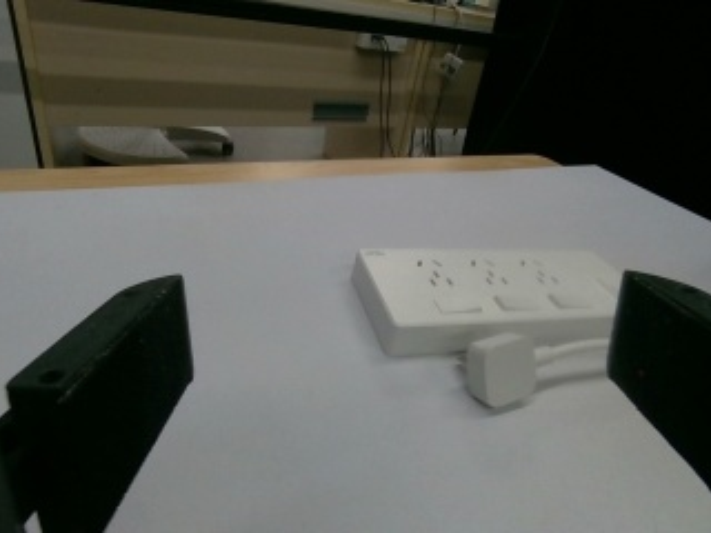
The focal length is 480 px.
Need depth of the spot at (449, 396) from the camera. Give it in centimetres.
27.4 cm.
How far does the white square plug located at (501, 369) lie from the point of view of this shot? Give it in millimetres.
265 mm.
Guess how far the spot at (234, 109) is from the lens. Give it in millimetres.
1478 mm.
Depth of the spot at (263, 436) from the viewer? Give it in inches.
9.1 in.
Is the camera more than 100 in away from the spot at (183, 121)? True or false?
False.
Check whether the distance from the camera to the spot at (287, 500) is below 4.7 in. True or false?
False.
